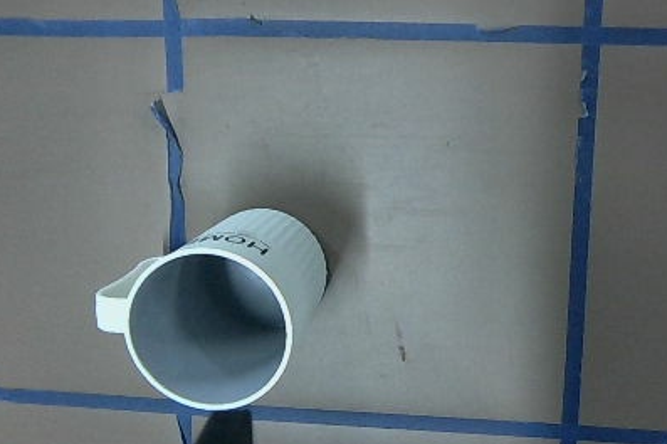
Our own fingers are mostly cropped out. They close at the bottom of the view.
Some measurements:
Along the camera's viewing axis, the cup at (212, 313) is 46.0 centimetres out.
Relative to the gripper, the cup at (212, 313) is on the left.
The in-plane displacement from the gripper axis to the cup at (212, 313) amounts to 14.0 centimetres to the left and 7.3 centimetres down.
